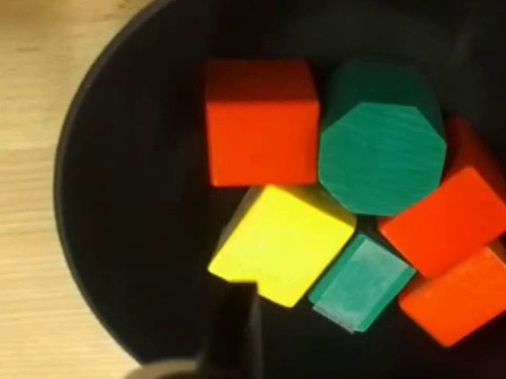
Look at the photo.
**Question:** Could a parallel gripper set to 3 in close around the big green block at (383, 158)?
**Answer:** Yes

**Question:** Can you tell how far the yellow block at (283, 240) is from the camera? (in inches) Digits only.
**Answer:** 9.7

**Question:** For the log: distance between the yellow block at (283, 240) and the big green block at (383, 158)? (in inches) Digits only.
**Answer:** 1.8

